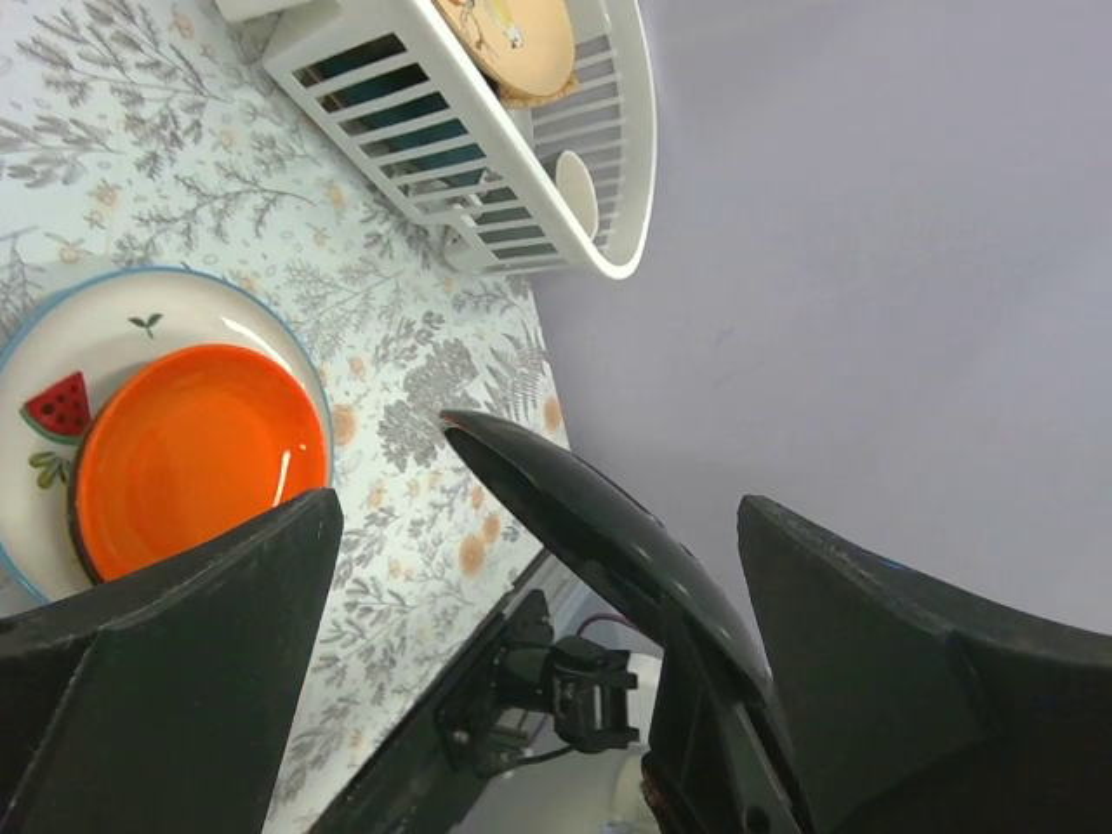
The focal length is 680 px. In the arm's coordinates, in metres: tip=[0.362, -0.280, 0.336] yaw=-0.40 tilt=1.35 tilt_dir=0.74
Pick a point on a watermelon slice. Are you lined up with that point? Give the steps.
Watermelon slice: pixel (56, 412)
Where the gripper would land if it went straight down: left of the image
Offset right in the image ≈ 0.037 m
Offset up in the image ≈ 0.058 m
Image right, in the arm's axes = (cos(yaw), sin(yaw)) = (cos(-0.40), sin(-0.40)) = (0.921, -0.389)
Image up, in the arm's axes = (-sin(yaw), cos(yaw)) = (0.389, 0.921)
Move = offset right × image right + offset up × image up = 0.037 × (0.921, -0.389) + 0.058 × (0.389, 0.921) = (0.057, 0.039) m
Goal = tip + move = (0.362, -0.280) + (0.057, 0.039) = (0.419, -0.241) m
Length of the move = √(0.057² + 0.039²) = 0.069 m
Lined up (within 0.02 m)? 0.069 ≥ 0.02, so no
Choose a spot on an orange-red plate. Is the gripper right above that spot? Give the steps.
Orange-red plate: pixel (211, 438)
Where the gripper would land if it went straight down: left of the image
Offset right in the image ≈ 0.109 m
Offset up in the image ≈ 0.056 m
Image right, in the arm's axes = (cos(yaw), sin(yaw)) = (cos(-0.40), sin(-0.40)) = (0.921, -0.389)
Image up, in the arm's axes = (-sin(yaw), cos(yaw)) = (0.389, 0.921)
Move = offset right × image right + offset up × image up = 0.109 × (0.921, -0.389) + 0.056 × (0.389, 0.921) = (0.122, 0.009) m
Goal = tip + move = (0.362, -0.280) + (0.122, 0.009) = (0.484, -0.271) m
Length of the move = √(0.122² + 0.009²) = 0.122 m
Lined up (within 0.02 m)? 0.122 ≥ 0.02, so no
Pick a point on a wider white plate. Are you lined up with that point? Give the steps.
Wider white plate: pixel (122, 320)
Where the gripper would land if it went straight down: left of the image
Offset right in the image ≈ 0.059 m
Offset up in the image ≈ 0.112 m
Image right, in the arm's axes = (cos(yaw), sin(yaw)) = (cos(-0.40), sin(-0.40)) = (0.921, -0.389)
Image up, in the arm's axes = (-sin(yaw), cos(yaw)) = (0.389, 0.921)
Move = offset right × image right + offset up × image up = 0.059 × (0.921, -0.389) + 0.112 × (0.389, 0.921) = (0.098, 0.080) m
Goal = tip + move = (0.362, -0.280) + (0.098, 0.080) = (0.460, -0.200) m
Length of the move = √(0.098² + 0.080²) = 0.127 m
Lined up (within 0.02 m)? 0.127 ≥ 0.02, so no
